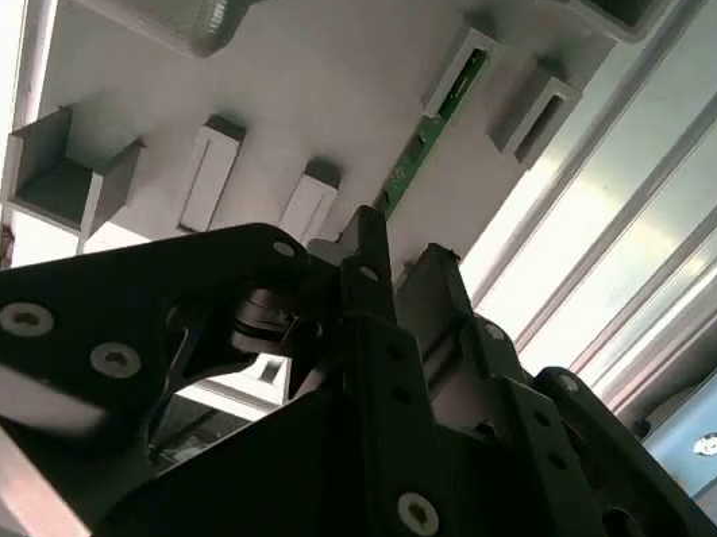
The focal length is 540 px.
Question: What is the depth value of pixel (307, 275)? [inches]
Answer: 4.6 inches

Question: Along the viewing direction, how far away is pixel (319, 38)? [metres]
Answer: 0.218 metres

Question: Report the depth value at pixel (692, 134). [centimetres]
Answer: 23.9 centimetres

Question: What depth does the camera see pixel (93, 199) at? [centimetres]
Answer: 21.8 centimetres

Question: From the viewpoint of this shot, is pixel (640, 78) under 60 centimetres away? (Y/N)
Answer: Y

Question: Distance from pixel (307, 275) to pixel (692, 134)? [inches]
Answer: 8.3 inches

